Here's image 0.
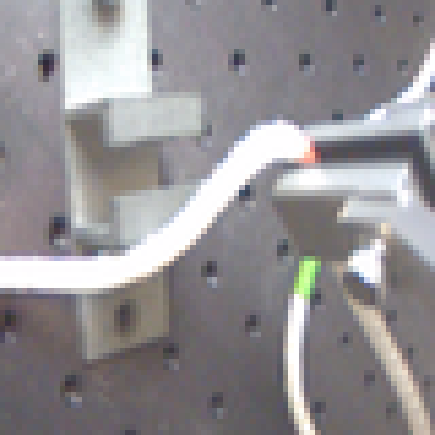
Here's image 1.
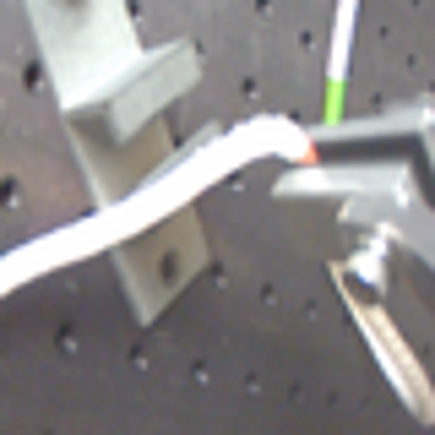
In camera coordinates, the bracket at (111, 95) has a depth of 13.0 centimetres.
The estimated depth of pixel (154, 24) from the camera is 16.8 centimetres.
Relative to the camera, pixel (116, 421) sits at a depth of 16.3 centimetres.
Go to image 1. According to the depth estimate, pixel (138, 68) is 14.5 centimetres from the camera.
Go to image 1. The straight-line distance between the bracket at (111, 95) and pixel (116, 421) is 7.5 centimetres.
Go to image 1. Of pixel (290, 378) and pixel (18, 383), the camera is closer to pixel (18, 383).
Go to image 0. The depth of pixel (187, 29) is 17.8 centimetres.
